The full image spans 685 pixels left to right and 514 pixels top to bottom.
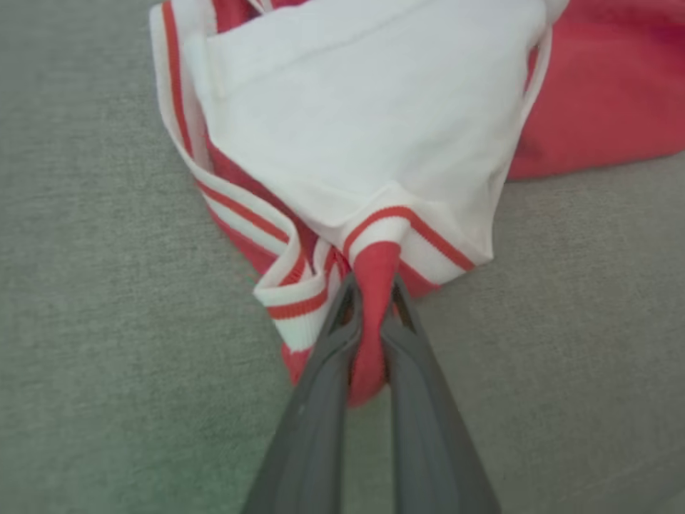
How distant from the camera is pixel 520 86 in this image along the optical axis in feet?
0.36

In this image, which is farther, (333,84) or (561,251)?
(561,251)

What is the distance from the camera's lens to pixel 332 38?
0.384 feet

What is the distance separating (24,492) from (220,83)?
125mm

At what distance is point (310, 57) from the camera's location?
11.6cm

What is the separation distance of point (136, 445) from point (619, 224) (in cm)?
20.1

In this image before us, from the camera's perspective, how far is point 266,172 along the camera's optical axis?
108 mm

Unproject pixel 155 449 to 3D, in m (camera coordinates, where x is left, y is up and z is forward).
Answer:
(0.050, -0.051, 0.091)

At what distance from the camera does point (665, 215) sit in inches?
6.15

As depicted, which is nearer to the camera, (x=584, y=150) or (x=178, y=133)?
(x=178, y=133)

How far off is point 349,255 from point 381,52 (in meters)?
0.07

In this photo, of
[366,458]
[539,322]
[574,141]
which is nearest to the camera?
[366,458]

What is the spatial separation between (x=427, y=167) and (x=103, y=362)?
0.11 meters

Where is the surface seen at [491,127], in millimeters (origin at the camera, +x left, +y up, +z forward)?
(-47, 41, 107)

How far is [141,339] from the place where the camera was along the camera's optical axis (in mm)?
103

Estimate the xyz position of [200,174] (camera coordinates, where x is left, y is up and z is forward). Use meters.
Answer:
(0.044, 0.026, 0.114)

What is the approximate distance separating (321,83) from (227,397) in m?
0.10

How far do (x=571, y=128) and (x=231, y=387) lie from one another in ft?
0.56

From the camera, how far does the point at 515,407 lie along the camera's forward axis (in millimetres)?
111

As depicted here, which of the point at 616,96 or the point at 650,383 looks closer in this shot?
the point at 650,383

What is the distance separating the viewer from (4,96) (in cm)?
13.7

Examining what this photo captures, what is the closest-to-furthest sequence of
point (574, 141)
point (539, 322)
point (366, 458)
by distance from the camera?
point (366, 458), point (539, 322), point (574, 141)

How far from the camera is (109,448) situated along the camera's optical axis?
0.295ft
